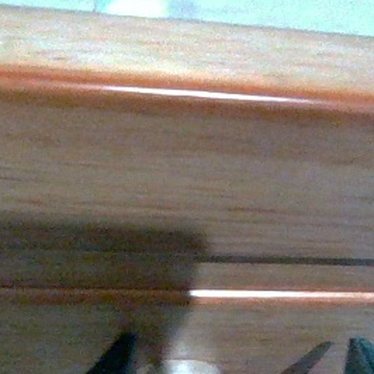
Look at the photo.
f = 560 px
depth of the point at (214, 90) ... 0.065 m
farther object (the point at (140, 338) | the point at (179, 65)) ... the point at (140, 338)
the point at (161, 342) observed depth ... 0.102 m
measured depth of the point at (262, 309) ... 0.098 m
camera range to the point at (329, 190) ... 0.076 m
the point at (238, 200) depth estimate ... 0.076 m
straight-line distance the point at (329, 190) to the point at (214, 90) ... 0.022 m
